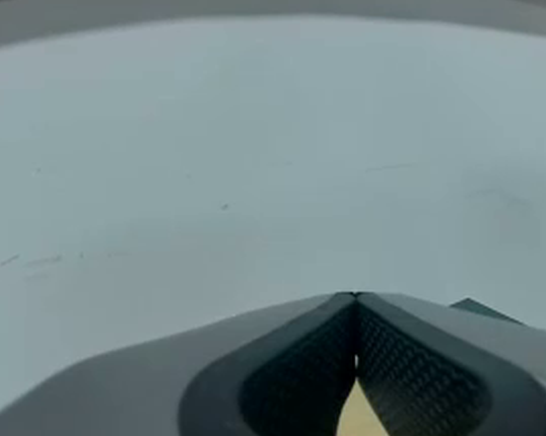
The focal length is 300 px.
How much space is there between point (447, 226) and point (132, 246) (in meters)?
0.514

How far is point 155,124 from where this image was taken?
465 mm

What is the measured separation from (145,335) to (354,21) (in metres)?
0.633

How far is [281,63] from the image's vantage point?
18.59 inches

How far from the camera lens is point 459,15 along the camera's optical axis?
486 millimetres

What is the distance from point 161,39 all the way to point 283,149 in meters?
0.277

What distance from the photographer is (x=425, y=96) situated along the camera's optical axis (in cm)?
48.7

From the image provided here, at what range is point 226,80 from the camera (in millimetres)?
468

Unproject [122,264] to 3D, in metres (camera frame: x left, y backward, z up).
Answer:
(0.223, -0.466, -0.073)

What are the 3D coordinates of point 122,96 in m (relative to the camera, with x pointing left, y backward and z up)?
(0.246, -0.461, 0.179)

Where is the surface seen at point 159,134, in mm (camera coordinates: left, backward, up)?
(177, -466, 120)

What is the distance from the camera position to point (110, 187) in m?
0.464

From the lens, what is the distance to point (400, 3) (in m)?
0.478

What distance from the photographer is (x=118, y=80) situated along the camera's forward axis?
0.461m

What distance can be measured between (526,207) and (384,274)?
361mm

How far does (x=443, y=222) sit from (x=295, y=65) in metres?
0.382

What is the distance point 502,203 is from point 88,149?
0.746 meters

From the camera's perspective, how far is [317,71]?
1.558 feet
